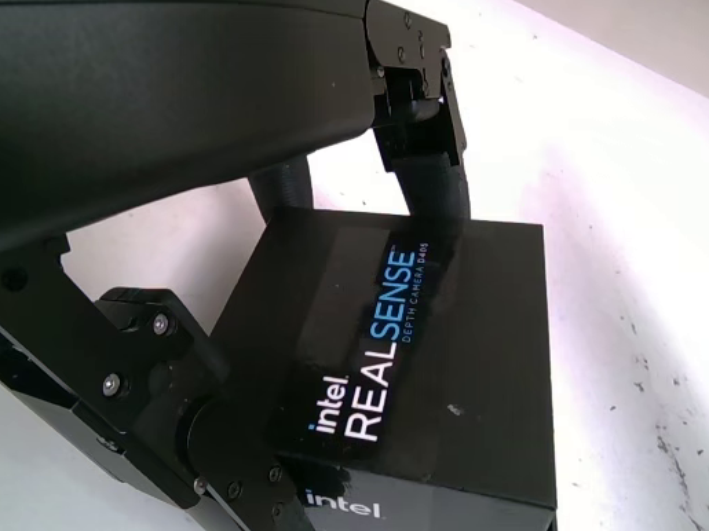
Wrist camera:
The point at (614, 473) appears at a camera distance of 257 mm.
The point at (368, 178) sits 315 mm from the camera.
The depth of the point at (493, 172) is 381 mm.
Of the point at (629, 168) and the point at (627, 268), the more remote from the camera is the point at (629, 168).
Between the point at (4, 428) and the point at (683, 524), the more distant from the lens is the point at (683, 524).
In the real scene, the point at (4, 428) and the point at (683, 524) are separated by 281 mm, point to point.
